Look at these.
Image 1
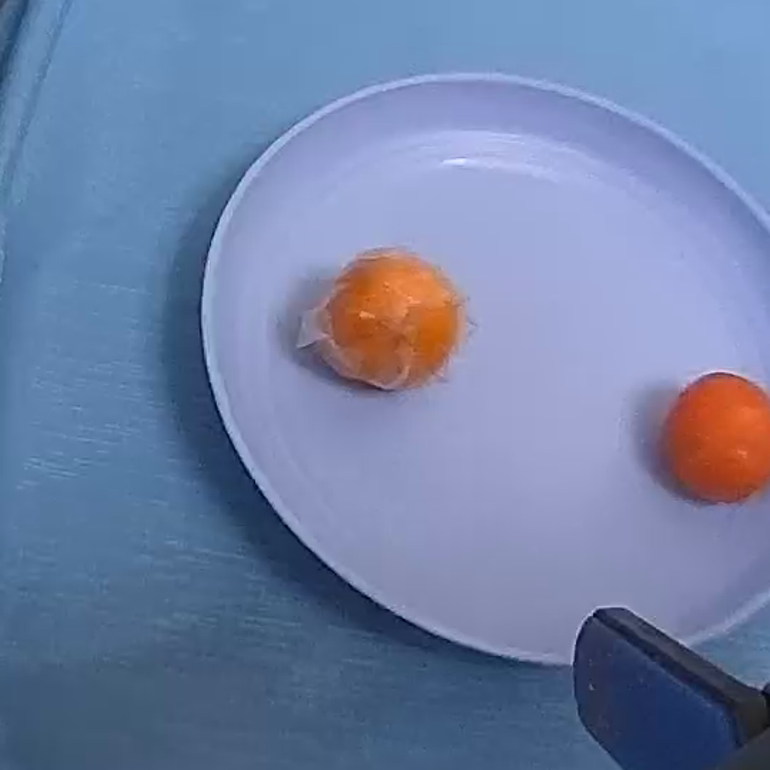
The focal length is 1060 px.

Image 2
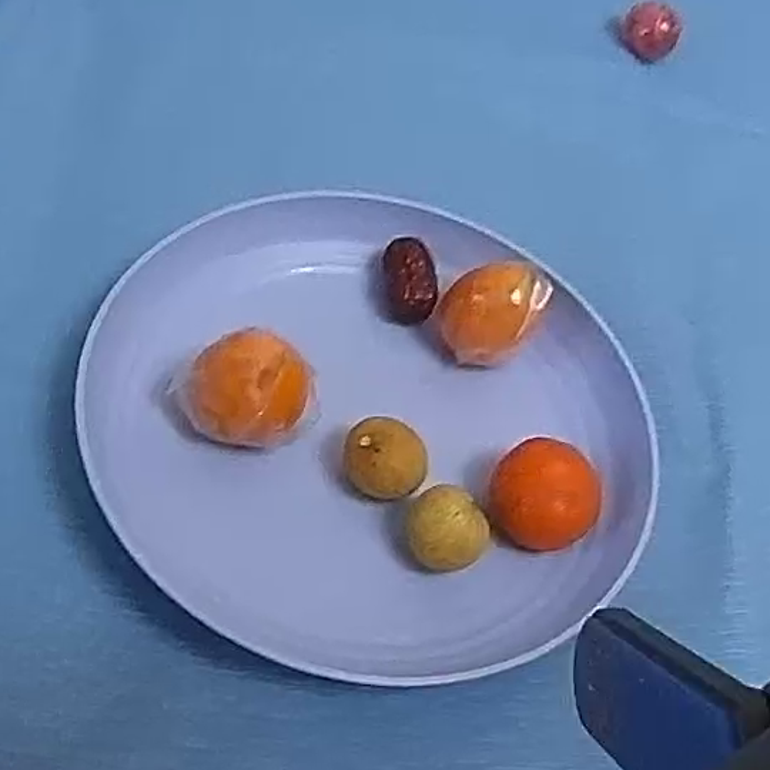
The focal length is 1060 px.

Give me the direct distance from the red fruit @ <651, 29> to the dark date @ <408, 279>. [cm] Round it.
24
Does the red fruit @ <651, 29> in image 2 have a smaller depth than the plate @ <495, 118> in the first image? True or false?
false
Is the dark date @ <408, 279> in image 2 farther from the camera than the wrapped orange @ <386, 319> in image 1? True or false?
true
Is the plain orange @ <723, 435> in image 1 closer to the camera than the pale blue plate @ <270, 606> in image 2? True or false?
true
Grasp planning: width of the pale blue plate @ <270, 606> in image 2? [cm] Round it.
19
